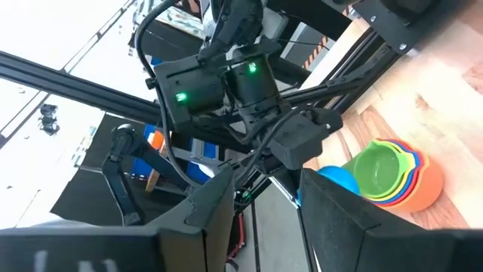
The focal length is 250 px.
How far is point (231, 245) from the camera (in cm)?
215.8
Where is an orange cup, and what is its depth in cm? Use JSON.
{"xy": [428, 188], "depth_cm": 26.3}
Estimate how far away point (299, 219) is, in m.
0.490
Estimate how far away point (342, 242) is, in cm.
6.8
